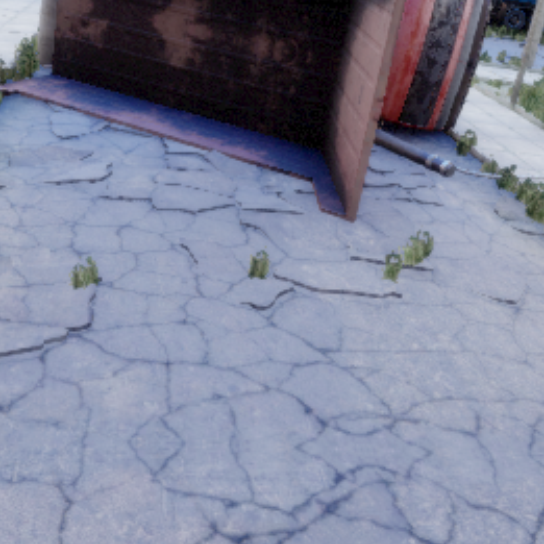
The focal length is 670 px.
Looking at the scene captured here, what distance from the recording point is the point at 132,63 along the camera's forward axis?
11525 mm

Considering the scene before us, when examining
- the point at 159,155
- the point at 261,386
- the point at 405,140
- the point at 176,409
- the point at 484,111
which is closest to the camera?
the point at 176,409

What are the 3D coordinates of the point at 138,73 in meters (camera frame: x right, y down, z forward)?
(-2.43, -3.62, 11.57)

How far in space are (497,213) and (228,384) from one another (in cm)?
607

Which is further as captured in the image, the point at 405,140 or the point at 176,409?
the point at 405,140

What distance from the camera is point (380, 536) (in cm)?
477

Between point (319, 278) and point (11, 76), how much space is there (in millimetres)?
7874

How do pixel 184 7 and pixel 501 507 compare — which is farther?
pixel 184 7

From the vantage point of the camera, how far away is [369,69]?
27.1ft

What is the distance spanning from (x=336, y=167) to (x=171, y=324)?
170 inches

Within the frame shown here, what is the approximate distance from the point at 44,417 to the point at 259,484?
62.2 inches

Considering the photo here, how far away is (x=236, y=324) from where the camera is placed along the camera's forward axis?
647cm

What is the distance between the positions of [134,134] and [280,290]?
4.76 meters

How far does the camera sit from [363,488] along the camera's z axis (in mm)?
5077

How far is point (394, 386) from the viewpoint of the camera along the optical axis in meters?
6.12

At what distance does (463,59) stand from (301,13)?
4.05m

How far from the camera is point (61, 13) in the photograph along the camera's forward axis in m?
11.6

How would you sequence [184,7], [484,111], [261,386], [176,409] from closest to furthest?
[176,409], [261,386], [184,7], [484,111]

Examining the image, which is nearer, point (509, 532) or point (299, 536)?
point (299, 536)

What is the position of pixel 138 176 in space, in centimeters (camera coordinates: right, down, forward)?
(-183, -136, 904)

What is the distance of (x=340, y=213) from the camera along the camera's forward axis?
28.9ft

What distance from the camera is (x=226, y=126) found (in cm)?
1123

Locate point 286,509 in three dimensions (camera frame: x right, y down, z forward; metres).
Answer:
(0.09, 1.47, 4.80)
